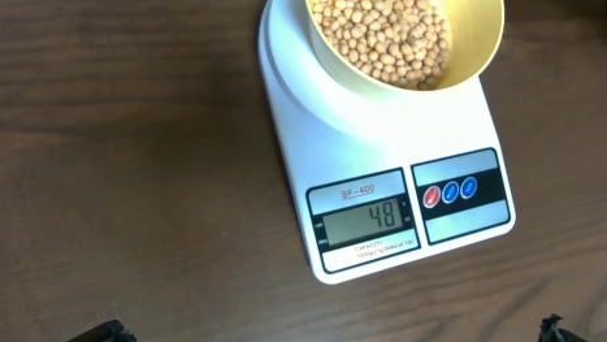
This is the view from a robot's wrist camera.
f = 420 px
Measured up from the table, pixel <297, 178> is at 2.2 cm.
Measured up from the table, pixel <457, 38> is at 4.8 cm.
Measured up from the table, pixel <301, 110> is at 2.3 cm.
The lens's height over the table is 27.7 cm.
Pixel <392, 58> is 4.4 cm above the table.
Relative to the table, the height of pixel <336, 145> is 2.4 cm.
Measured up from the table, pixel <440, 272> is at 0.0 cm.
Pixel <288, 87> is 3.1 cm above the table.
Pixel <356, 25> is 4.3 cm above the table.
